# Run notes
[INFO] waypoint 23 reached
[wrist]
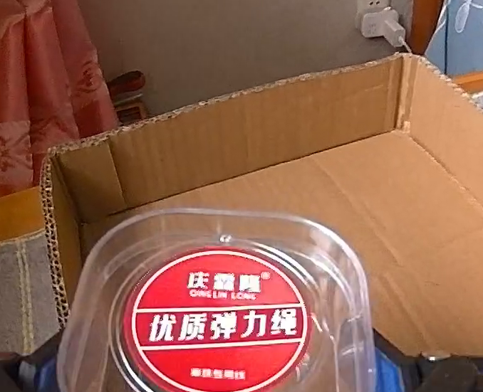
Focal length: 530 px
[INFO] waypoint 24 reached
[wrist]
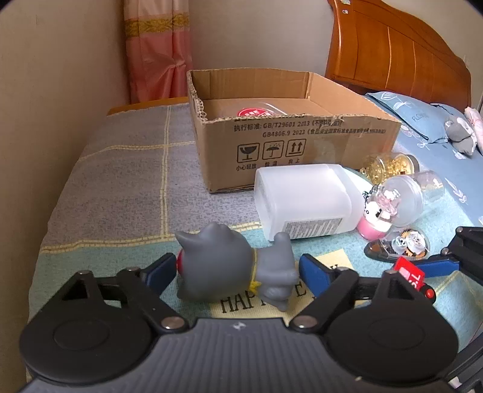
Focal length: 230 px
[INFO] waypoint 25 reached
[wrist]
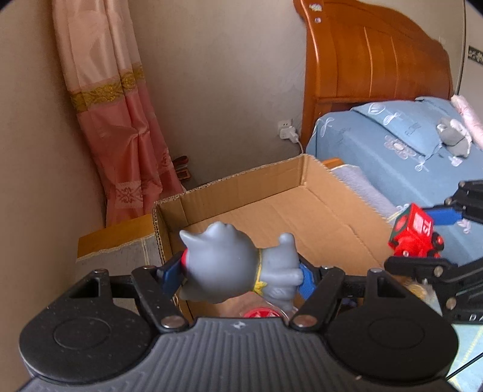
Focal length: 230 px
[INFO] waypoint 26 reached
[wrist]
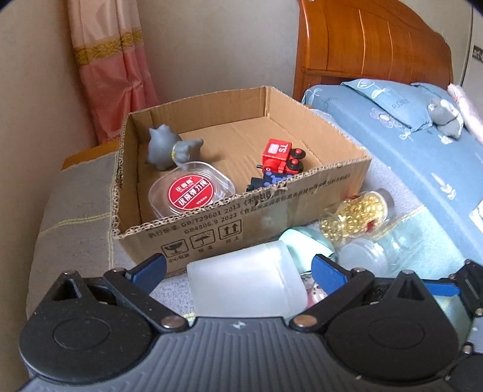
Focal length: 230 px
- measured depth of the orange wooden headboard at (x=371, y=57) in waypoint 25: 32 inches
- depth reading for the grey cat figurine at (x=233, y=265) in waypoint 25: 5 inches
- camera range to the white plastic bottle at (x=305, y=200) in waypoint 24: 6 inches
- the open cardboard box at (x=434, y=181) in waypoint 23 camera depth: 13 inches
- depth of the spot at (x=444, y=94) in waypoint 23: 13 inches
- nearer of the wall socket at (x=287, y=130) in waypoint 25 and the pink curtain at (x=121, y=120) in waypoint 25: the pink curtain
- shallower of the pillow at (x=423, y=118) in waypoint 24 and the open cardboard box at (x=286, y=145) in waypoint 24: the open cardboard box
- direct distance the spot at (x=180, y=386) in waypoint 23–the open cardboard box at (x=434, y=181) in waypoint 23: 11 inches
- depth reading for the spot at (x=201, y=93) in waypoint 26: 39 inches
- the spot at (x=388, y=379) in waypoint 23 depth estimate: 4 inches
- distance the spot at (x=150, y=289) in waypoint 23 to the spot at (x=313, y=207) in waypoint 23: 9 inches
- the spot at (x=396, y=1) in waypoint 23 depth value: 44 inches
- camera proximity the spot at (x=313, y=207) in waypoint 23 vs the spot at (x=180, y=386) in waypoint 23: the spot at (x=180, y=386) in waypoint 23
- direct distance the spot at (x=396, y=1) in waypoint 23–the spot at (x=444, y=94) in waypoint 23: 36 inches
